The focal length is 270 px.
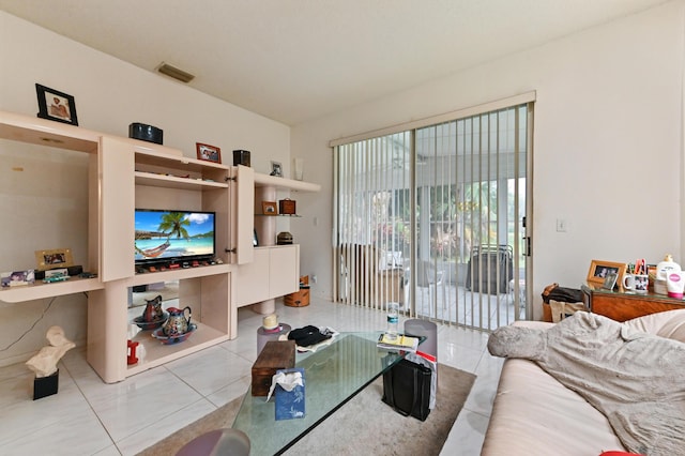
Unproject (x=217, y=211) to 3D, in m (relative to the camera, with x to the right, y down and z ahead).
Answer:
(-1.33, -0.18, 2.83)

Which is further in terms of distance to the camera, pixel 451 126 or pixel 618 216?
pixel 451 126

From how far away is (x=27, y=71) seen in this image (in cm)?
219

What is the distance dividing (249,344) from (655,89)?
3983 mm

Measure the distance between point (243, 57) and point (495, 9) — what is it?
2.24 metres

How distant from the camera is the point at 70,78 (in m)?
2.38

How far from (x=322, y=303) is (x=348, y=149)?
2257 mm

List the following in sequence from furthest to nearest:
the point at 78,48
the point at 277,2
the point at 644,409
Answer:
the point at 78,48
the point at 277,2
the point at 644,409

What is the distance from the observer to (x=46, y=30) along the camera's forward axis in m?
2.26

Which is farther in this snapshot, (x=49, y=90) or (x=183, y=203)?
(x=183, y=203)

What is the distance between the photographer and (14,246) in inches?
84.5

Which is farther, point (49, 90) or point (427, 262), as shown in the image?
point (427, 262)

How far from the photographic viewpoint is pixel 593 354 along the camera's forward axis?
4.09ft

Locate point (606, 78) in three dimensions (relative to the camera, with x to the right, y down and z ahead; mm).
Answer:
(2195, -1242, 2215)

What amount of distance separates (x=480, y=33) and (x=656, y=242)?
2187 millimetres

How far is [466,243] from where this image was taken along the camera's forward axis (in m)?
2.88

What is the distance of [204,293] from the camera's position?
2914 mm

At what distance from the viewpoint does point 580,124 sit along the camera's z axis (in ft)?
7.60

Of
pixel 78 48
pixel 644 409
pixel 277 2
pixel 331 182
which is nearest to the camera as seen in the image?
pixel 644 409

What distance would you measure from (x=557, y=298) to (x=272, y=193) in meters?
3.12

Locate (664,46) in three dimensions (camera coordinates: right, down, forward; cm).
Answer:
(244, -138, 202)

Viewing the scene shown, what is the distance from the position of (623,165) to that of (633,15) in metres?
1.18

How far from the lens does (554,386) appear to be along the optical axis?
1.22m
